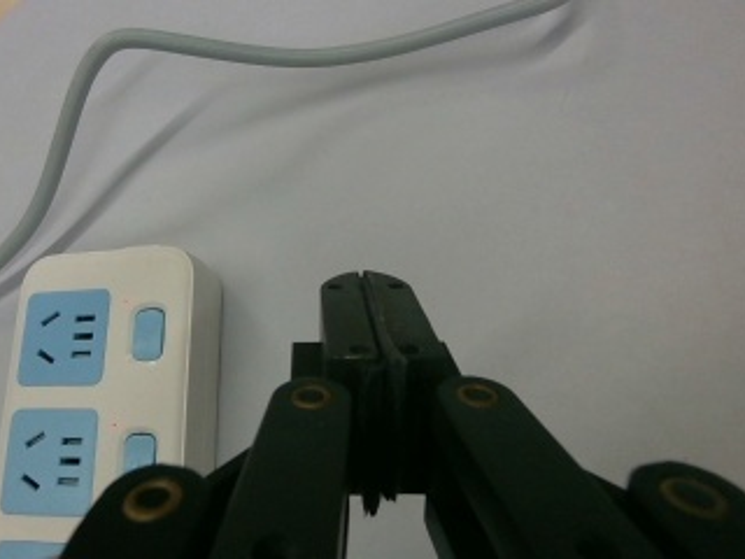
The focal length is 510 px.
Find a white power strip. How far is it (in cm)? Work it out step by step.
Location: (101, 385)
Edge pixels: (7, 393), (215, 418)
Size in the image = √((215 − 7)² + (418 − 393)²) = 209 px
Physical size ≈ 7.4 cm
Distance = focal length × physical size / size in the image = 510 × 7.4 / 209 = 18.1 cm
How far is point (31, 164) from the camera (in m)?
0.243
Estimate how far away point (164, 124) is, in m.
0.233
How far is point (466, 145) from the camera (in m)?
0.202
